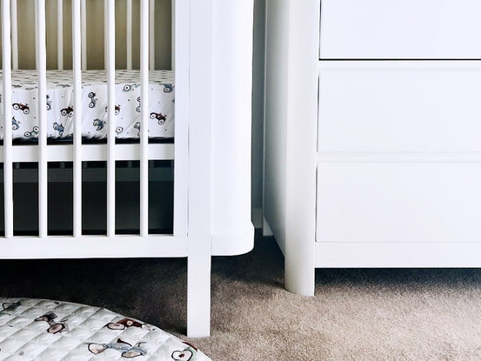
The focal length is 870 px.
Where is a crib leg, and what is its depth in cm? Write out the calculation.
Position in the image: (198, 290)
Edge pixels: (197, 336), (200, 244)
Apparent span = √((200 − 197)² + (336 − 244)²) = 92 px
Real span ≈ 20.8 cm
Distance = focal length × real span / apparent span = 870 × 20.8 / 92 = 196.7 cm
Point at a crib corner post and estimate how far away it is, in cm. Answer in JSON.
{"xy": [199, 138], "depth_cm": 193.9}
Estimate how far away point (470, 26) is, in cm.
215.7
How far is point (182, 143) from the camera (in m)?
1.940
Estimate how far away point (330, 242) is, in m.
2.203
